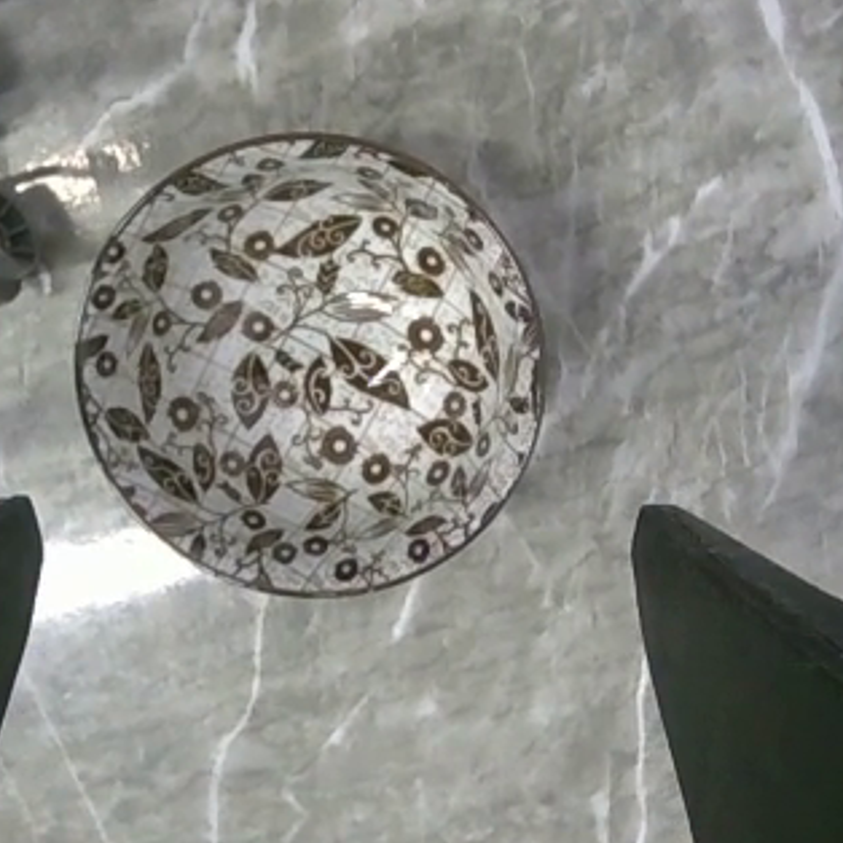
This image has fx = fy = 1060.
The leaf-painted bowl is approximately 12 cm in width.
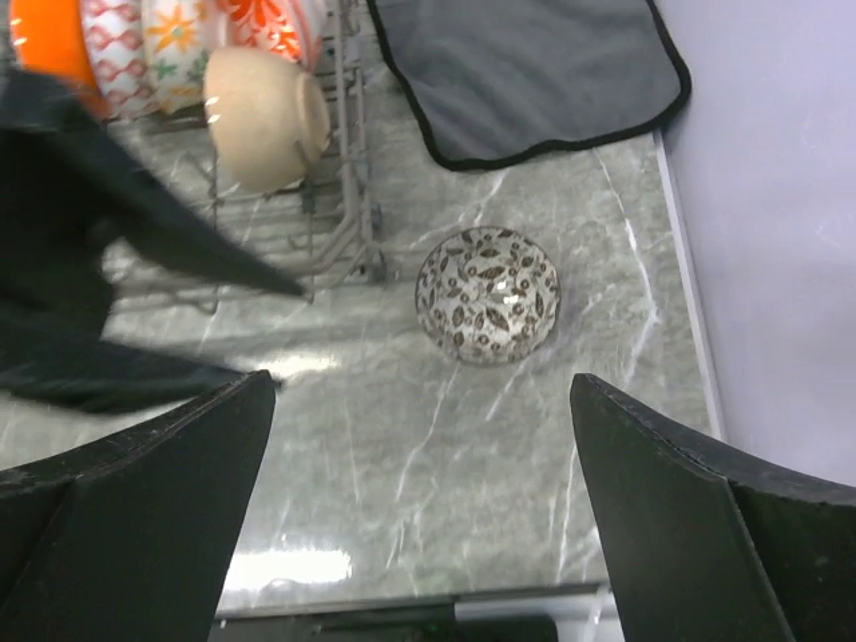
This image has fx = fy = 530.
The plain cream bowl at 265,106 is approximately 9 cm in width.
